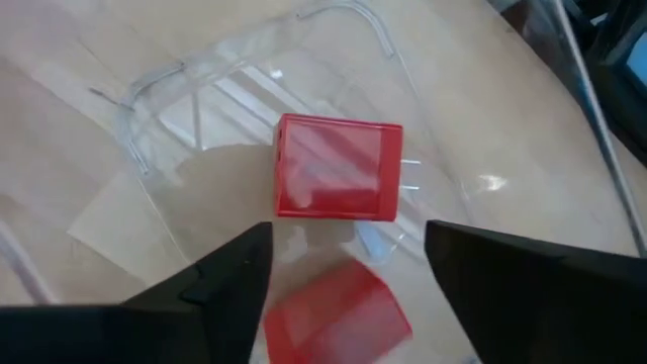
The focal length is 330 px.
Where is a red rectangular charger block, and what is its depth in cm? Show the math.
Pixel: (338, 153)
Endpoints: (275, 164), (400, 170)
Size in pixels = √((400 - 275)² + (170 - 164)²) = 125 px
Physical size ≈ 5.7 cm
Distance from the camera = focal length · physical size / size in pixels = 330 · 5.7 / 125 = 15.0 cm
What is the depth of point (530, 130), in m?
0.205
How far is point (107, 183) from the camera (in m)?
0.153
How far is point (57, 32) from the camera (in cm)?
14.6
